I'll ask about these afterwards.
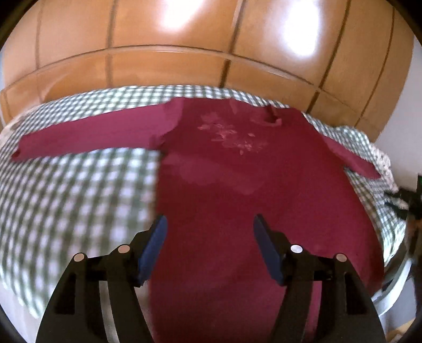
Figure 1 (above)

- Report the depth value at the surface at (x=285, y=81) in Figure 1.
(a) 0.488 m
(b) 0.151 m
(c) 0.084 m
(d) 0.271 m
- (a)
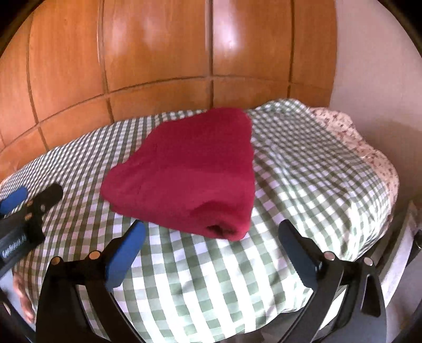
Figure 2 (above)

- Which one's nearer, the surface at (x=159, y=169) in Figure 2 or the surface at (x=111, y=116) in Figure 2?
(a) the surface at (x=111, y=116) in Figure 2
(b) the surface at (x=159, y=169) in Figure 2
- (b)
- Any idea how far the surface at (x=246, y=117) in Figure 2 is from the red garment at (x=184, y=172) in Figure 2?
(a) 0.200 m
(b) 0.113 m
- (a)
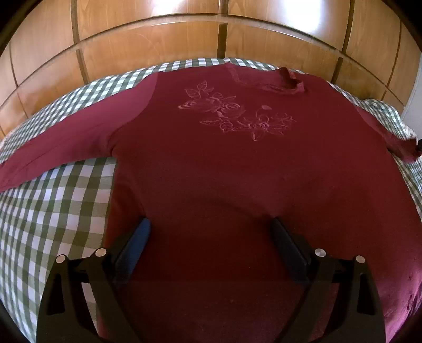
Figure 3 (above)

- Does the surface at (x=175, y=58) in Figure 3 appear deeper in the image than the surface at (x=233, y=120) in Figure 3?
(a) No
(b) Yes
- (b)
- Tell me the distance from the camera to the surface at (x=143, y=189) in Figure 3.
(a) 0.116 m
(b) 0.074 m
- (a)
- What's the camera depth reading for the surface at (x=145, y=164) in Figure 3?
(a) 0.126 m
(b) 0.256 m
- (a)
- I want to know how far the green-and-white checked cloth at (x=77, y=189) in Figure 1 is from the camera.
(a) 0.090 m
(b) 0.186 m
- (b)
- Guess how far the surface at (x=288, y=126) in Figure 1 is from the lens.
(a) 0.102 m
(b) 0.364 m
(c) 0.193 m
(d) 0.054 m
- (b)
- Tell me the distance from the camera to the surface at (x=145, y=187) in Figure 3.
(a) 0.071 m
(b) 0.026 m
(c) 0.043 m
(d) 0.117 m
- (d)
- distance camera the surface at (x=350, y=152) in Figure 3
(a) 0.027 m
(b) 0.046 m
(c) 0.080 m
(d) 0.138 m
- (d)
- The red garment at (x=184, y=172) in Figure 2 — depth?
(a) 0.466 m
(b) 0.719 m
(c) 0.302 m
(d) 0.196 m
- (d)
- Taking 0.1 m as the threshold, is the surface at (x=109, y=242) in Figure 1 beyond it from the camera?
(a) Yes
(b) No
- (a)
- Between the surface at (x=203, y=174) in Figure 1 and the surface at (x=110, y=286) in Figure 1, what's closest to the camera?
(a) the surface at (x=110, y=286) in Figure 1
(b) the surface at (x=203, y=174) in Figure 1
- (a)
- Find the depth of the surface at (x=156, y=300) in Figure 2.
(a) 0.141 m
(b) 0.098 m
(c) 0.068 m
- (a)
